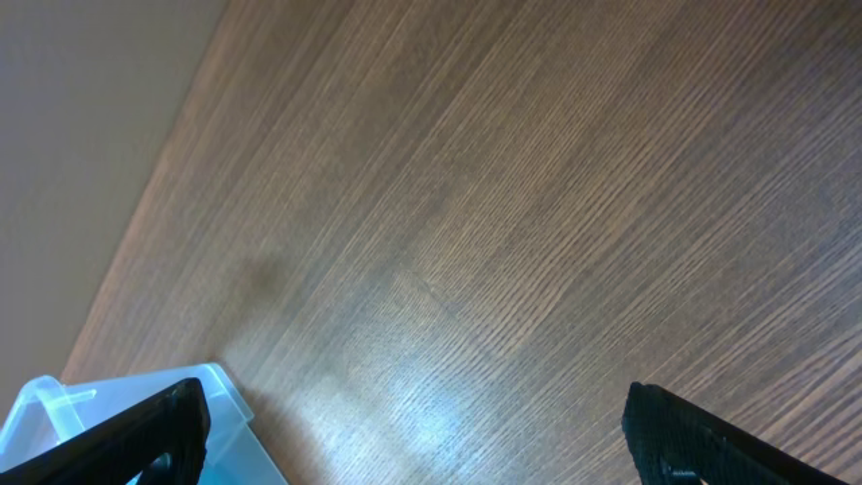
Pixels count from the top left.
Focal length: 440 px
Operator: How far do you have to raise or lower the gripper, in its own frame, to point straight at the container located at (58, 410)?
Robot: down 5.8in
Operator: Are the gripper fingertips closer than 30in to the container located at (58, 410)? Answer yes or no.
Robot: yes
